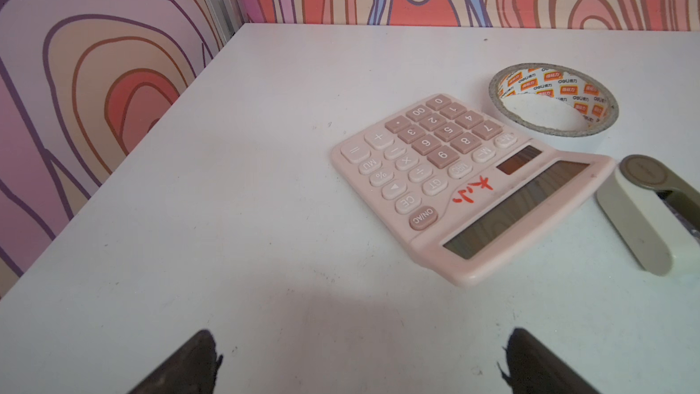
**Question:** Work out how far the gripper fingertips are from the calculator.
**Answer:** 0.120 meters

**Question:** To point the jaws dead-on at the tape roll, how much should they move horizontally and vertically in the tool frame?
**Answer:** 0.169 meters to the right / 0.027 meters up

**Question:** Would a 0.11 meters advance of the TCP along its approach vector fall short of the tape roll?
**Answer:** Yes

